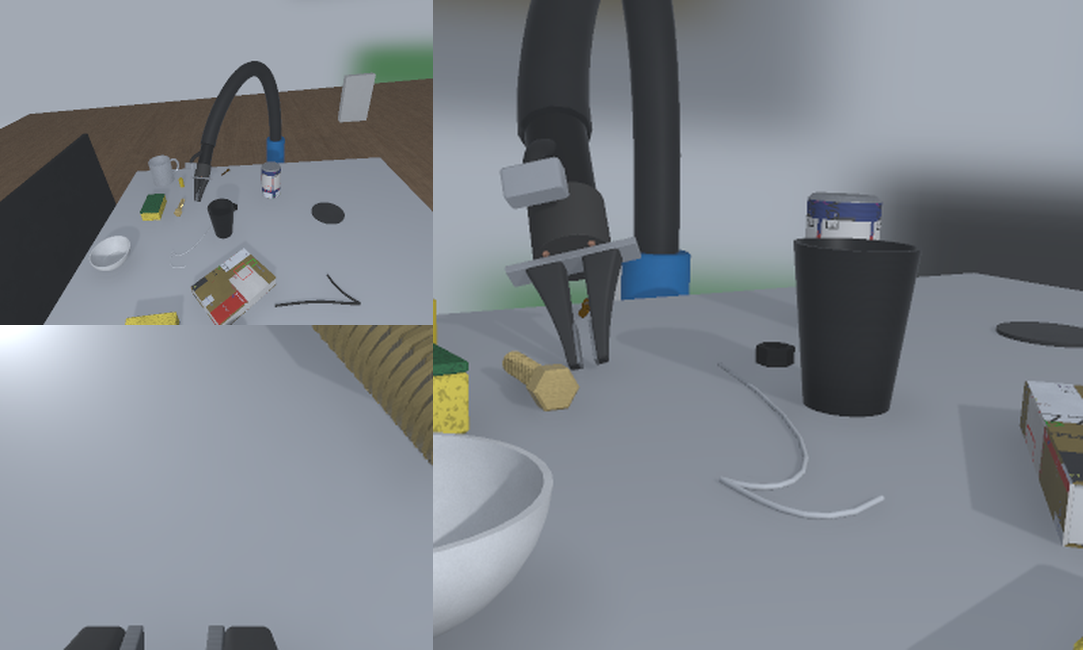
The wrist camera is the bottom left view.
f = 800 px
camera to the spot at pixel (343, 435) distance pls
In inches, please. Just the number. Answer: 5.2
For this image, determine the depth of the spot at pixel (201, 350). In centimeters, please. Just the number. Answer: 15.1
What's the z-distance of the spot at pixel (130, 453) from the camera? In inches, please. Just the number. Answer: 5.7
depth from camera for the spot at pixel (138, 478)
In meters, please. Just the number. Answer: 0.141
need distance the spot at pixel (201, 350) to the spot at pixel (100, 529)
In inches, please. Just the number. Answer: 1.5
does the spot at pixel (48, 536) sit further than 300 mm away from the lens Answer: No.
